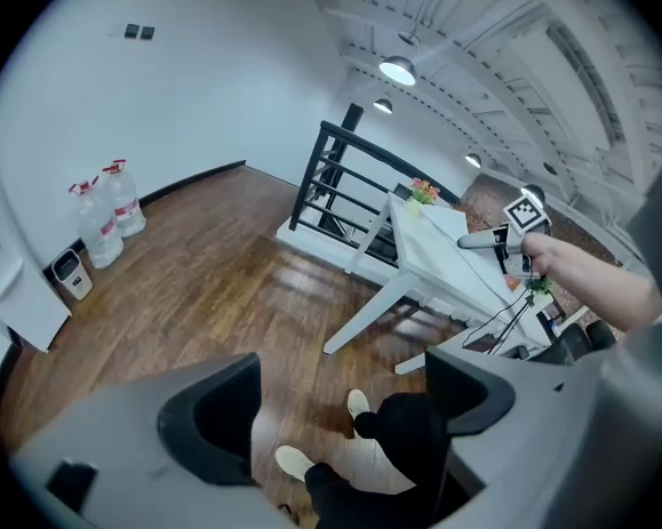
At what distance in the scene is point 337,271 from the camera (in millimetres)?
1554

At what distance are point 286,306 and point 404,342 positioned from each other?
96.6cm

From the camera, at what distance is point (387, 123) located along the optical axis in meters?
2.72

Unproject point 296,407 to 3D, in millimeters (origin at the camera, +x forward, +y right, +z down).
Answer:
(719, -182, 727)

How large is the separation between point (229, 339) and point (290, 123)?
3.04 metres

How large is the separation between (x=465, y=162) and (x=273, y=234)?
13.228 feet

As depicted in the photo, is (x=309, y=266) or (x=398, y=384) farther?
(x=309, y=266)

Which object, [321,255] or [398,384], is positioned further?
[321,255]

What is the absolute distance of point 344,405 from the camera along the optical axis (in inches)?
31.39

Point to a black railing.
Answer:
[335, 181]

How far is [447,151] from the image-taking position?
2723 millimetres

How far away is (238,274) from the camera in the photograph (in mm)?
1146

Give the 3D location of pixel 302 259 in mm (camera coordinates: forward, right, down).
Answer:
(1489, -249, -40)

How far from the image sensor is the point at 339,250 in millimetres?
1585

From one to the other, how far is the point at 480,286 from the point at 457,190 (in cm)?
377.8

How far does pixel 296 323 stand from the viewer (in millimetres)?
1061

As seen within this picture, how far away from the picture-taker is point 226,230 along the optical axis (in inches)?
54.68

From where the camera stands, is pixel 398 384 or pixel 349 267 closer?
pixel 398 384
